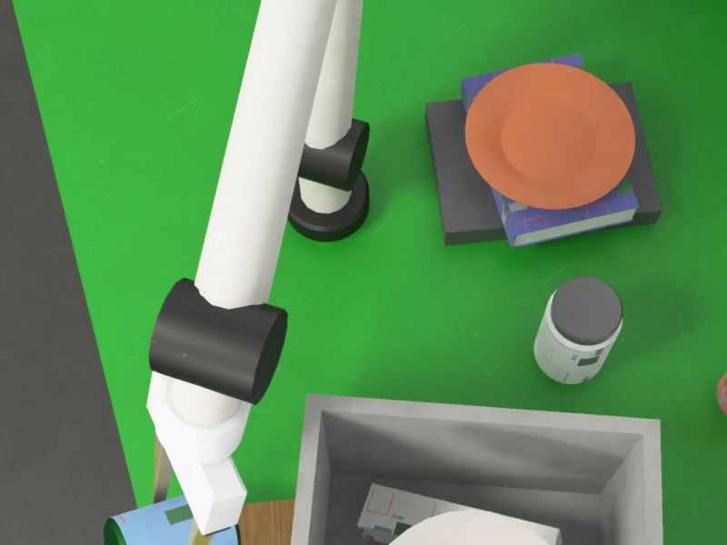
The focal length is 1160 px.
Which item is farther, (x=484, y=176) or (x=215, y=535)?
(x=484, y=176)

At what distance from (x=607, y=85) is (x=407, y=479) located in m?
0.482

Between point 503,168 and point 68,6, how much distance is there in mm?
589

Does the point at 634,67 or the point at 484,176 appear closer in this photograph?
the point at 484,176

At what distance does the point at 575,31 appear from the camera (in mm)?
1406

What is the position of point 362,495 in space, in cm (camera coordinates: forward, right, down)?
(117.4, -0.1, 22.6)

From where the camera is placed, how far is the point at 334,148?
1155 millimetres

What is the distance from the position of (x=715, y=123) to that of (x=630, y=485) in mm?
524

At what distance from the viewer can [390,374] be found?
1.230 meters

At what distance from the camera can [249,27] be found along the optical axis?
4.641 feet

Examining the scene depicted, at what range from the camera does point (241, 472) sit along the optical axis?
118.9 centimetres

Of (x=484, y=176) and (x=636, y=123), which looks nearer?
(x=484, y=176)

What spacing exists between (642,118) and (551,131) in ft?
0.502

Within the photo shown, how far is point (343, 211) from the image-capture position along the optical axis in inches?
50.04

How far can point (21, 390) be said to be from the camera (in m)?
2.223

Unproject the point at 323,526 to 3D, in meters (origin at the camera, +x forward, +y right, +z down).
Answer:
(1.114, -0.039, 0.244)

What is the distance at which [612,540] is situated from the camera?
1083mm

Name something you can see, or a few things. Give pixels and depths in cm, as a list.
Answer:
- plate (550, 135): 126.4 cm
